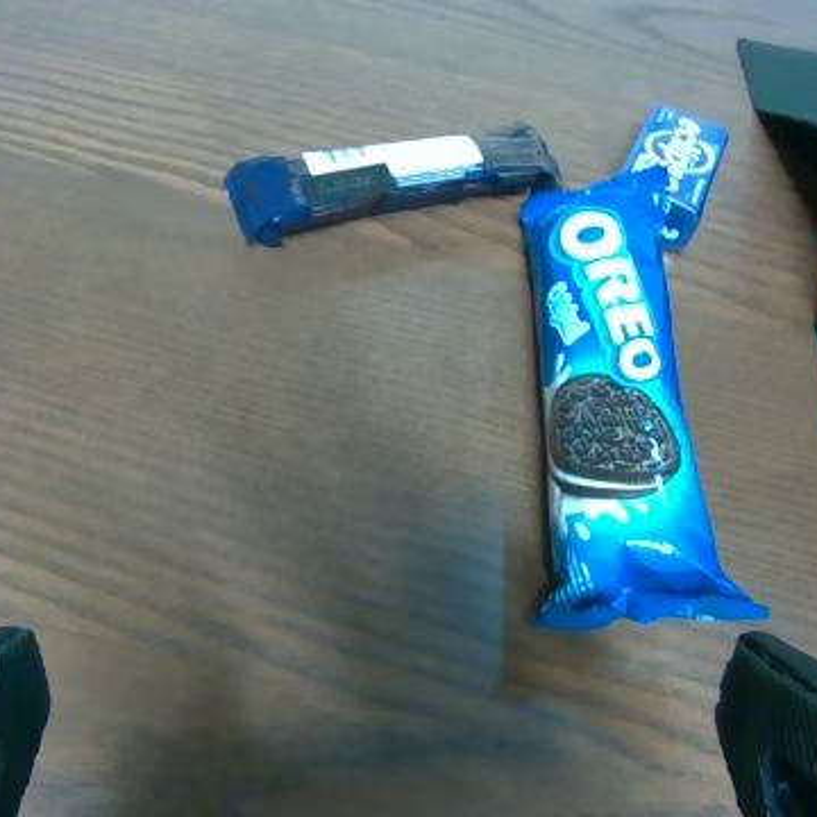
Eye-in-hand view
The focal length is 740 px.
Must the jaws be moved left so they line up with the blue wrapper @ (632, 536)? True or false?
false

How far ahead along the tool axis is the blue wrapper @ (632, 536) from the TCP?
about 8.7 cm

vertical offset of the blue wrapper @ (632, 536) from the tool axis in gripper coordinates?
4.2 cm down

